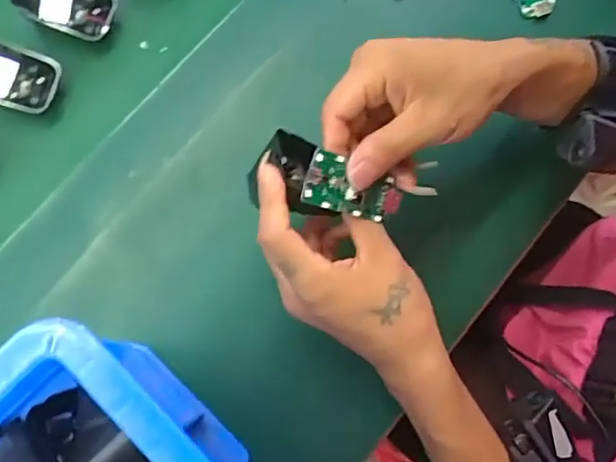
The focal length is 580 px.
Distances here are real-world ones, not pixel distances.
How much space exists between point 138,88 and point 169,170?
81 mm

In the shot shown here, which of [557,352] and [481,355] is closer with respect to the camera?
[557,352]

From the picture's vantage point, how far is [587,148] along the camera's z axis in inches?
14.39

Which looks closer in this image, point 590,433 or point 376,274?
point 376,274

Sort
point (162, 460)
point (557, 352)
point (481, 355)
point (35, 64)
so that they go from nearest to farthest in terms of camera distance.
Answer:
point (162, 460) → point (35, 64) → point (557, 352) → point (481, 355)

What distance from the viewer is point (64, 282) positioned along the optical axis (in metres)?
0.42

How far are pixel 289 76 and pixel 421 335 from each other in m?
0.23

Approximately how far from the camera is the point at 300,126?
0.47m

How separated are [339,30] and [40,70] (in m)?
0.23

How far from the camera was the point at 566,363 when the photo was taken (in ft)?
1.60

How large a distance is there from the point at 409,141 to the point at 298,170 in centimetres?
7.2

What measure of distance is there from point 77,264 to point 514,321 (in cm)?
38.6

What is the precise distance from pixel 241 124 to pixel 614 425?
371mm

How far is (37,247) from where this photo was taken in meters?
0.42

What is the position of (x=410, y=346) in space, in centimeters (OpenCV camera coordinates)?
(6.0, 6.8, 33.9)

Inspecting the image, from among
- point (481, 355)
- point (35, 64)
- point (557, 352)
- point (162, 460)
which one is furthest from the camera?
point (481, 355)

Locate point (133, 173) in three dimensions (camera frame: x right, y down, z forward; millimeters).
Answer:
(-131, -43, 435)

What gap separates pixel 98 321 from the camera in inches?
16.85

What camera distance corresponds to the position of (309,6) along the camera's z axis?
1.508 ft

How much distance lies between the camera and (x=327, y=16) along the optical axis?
465 mm

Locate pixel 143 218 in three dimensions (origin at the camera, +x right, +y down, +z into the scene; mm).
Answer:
(-125, -9, 444)

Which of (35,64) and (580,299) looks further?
(580,299)

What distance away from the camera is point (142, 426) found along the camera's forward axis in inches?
10.52
